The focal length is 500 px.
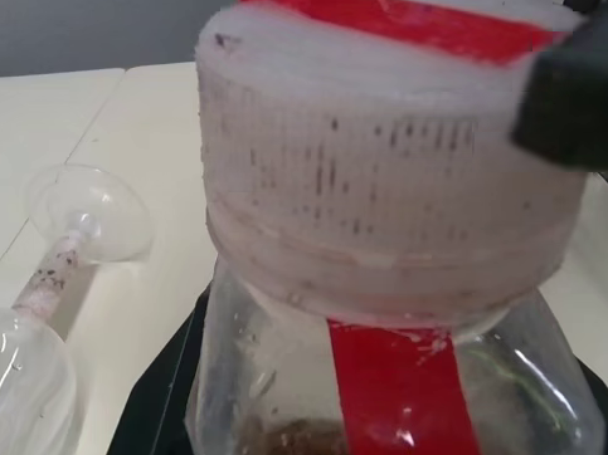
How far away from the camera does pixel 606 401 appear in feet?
0.222

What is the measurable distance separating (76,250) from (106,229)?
30 millimetres

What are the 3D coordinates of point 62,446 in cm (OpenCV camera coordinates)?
(-10.6, 9.7, 21.9)

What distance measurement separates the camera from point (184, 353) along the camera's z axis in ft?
0.229

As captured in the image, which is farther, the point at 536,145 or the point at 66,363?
the point at 66,363

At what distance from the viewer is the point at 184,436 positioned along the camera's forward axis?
0.063m

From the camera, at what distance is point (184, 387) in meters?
0.068

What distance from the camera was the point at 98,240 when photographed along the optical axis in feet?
1.102

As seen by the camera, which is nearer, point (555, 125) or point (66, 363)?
point (555, 125)

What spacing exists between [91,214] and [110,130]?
0.536 ft

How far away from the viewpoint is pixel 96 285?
0.304 m

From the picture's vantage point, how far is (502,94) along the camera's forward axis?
62mm

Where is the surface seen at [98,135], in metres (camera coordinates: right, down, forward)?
(-0.197, -0.089, 0.485)

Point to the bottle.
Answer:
(394, 309)

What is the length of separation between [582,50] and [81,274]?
1.023ft

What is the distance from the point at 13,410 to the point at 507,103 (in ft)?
0.842

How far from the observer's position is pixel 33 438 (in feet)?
0.732
